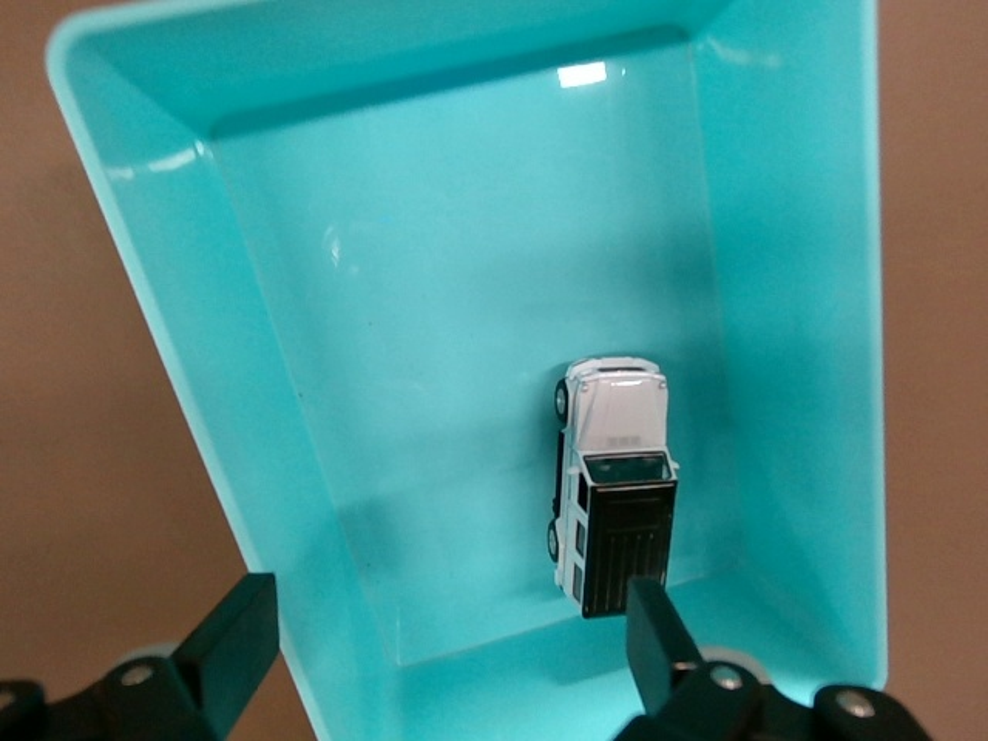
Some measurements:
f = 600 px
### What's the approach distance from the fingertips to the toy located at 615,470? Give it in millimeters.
114 millimeters

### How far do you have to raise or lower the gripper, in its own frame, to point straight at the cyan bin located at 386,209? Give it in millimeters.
Up: 121 millimeters

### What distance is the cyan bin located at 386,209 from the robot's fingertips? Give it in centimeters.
17.7 centimeters

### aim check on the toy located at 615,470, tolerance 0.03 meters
No

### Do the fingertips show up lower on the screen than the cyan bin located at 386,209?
Yes

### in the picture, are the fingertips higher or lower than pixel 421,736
Higher

